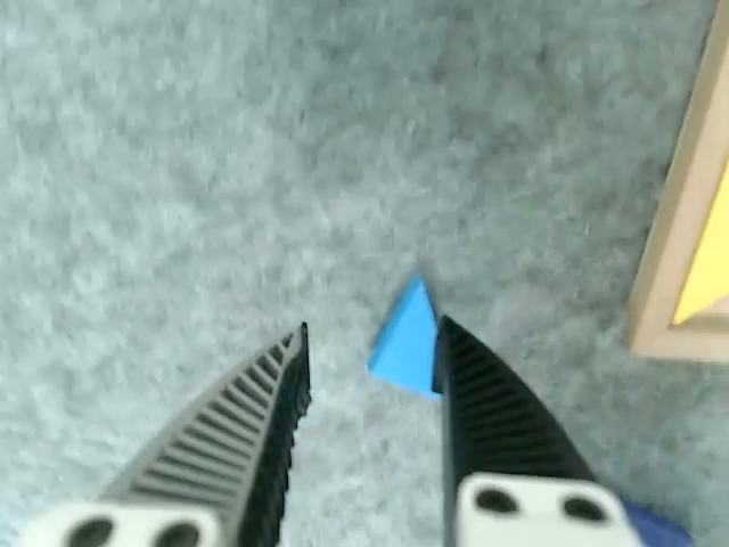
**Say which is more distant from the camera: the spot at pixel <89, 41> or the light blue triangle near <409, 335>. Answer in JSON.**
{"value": "light blue triangle near <409, 335>"}

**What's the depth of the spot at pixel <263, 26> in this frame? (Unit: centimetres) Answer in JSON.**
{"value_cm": 13.5}

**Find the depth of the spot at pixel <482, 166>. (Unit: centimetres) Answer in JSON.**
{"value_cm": 14.8}

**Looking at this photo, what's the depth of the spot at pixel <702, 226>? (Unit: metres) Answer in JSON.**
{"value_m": 0.145}

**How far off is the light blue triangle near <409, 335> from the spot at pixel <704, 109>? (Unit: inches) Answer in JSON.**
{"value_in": 3.9}

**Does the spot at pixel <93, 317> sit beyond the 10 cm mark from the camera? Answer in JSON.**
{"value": true}

